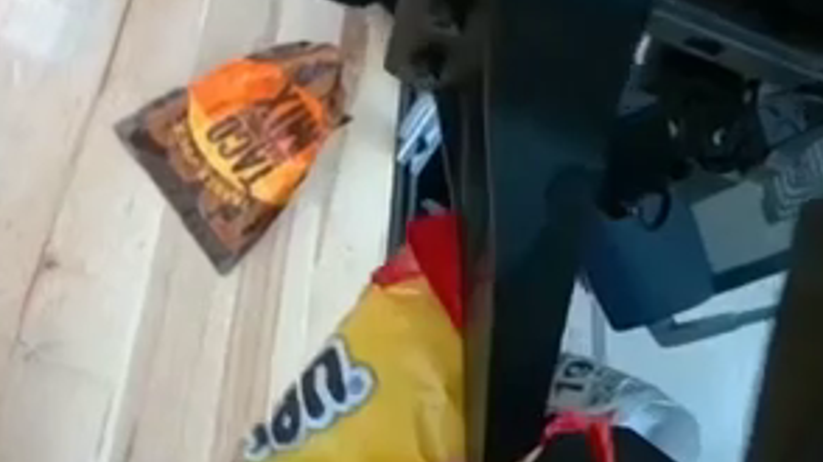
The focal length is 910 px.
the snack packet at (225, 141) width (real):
2.6 inches
